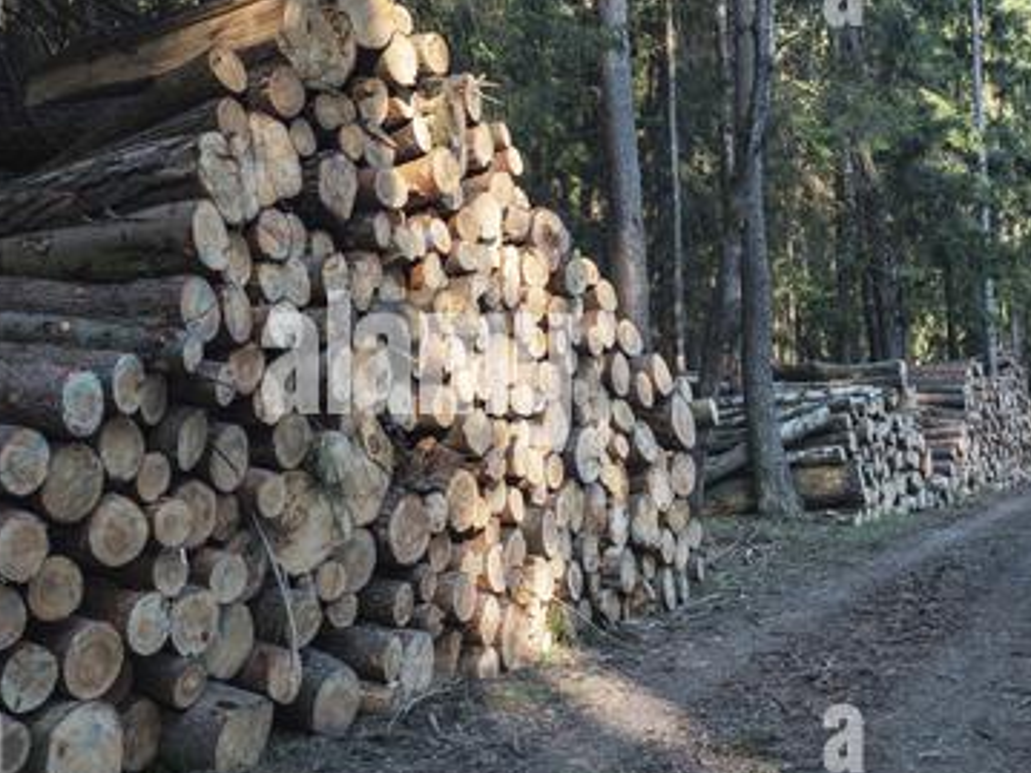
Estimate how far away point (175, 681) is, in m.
5.004
